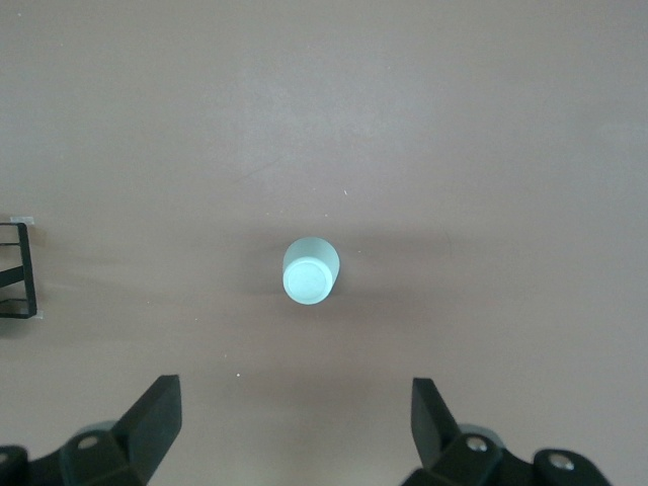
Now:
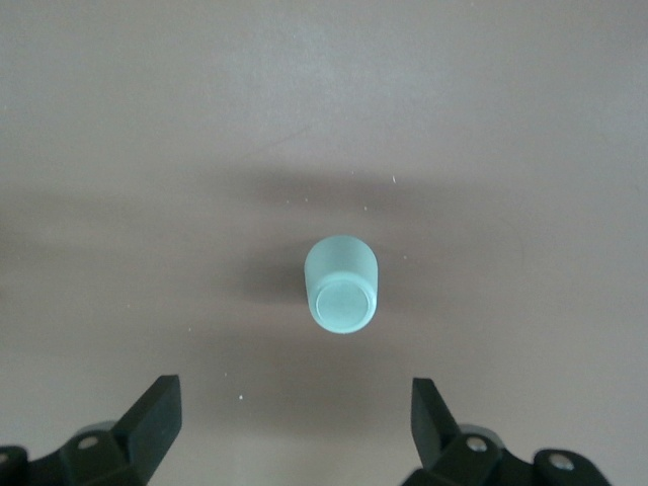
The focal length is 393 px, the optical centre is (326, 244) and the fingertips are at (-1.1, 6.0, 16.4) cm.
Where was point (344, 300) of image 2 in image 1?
[308, 278]
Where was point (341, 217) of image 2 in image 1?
[308, 222]
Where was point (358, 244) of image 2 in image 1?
[322, 241]
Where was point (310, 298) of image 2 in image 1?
[284, 279]
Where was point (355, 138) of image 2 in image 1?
[315, 164]
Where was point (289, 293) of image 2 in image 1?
[273, 284]
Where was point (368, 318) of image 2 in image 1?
[327, 290]
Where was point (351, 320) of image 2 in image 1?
[315, 292]
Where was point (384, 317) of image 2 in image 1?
[348, 300]
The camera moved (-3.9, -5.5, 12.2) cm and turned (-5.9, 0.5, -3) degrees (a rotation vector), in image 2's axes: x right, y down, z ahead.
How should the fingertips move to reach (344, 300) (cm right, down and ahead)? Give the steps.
In image 1: (308, 278)
Lens distortion: small
Without the rotation = (308, 278) rotated by (5.9, -0.5, 3) degrees = (304, 236)
Shift in y = 236 - 300 = -64 px
Pixels from centre = 236 - 244 = -8 px
Depth = (focal length * move down - pixels from centre * move ahead) / shift = (393 * (-5.5) - (-8) * 12.2) / (-64) = (-2161.5 - (-97.6)) / (-64) = -2063.9 / (-64) = 32.2 cm
Right of the camera = (x - centre x) * depth / focal length = (344 - 326) * 32.2 / 393 = 1.5 cm
Down from the camera = (y - centre y) * depth / focal length = (300 - 244) * 32.2 / 393 = 4.6 cm
From the fingertips = (right, down, depth) - fingertips = (1.5, 4.6, 32.2) - (-1.1, 6.0, 16.4) = (2.6, -1.4, 15.8) cm
Would closing now pinch that exact spot? no
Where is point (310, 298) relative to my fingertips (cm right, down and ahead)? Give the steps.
In image 1: (284, 279)
Lens distortion: small
Without the rotation = (284, 279) rotated by (5.9, -0.5, 3) degrees = (280, 236)
Shift in y = 236 - 298 = -62 px
Pixels from centre = 236 - 244 = -8 px
Depth = (focal length * move down - pixels from centre * move ahead) / shift = (393 * (-5.5) - (-8) * 12.2) / (-62) = (-2161.5 - (-97.6)) / (-62) = -2063.9 / (-62) = 33.3 cm
Right of the camera = (x - centre x) * depth / focal length = (310 - 326) * 33.3 / 393 = -1.4 cm
Down from the camera = (y - centre y) * depth / focal length = (298 - 244) * 33.3 / 393 = 4.6 cm
From the fingertips = (right, down, depth) - fingertips = (-1.4, 4.6, 33.3) - (-1.1, 6.0, 16.4) = (-0.3, -1.4, 16.9) cm
Would closing now pinch that exact spot? no
